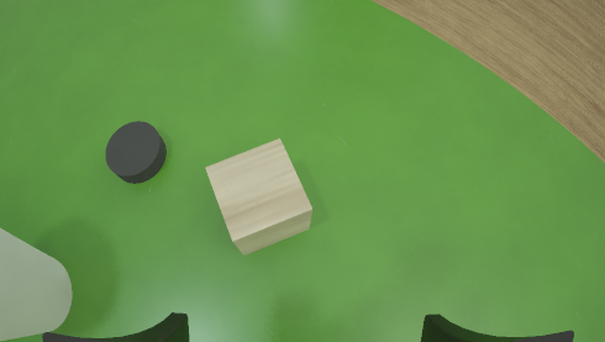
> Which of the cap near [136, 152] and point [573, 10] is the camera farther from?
Point [573, 10].
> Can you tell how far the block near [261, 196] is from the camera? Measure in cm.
Approx. 19.4cm.
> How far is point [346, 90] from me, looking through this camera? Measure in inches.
Approx. 10.8in.
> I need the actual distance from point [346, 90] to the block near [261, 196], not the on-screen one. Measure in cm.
Approx. 12.3cm.
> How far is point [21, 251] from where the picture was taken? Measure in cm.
Approx. 16.4cm.
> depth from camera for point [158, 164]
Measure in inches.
Approx. 9.5in.
